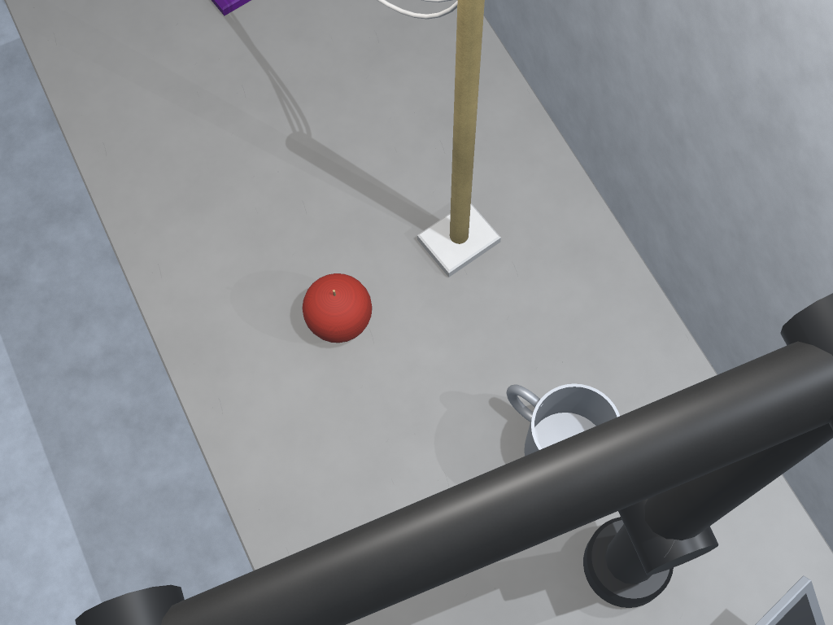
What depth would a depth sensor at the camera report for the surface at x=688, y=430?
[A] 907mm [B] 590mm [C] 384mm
B
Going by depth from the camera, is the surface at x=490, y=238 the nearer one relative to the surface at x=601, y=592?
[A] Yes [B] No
B
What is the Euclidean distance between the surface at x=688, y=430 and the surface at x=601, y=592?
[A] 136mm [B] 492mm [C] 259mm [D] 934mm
B
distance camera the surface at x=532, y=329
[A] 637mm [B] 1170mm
B
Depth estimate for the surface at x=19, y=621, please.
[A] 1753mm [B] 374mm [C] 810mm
A
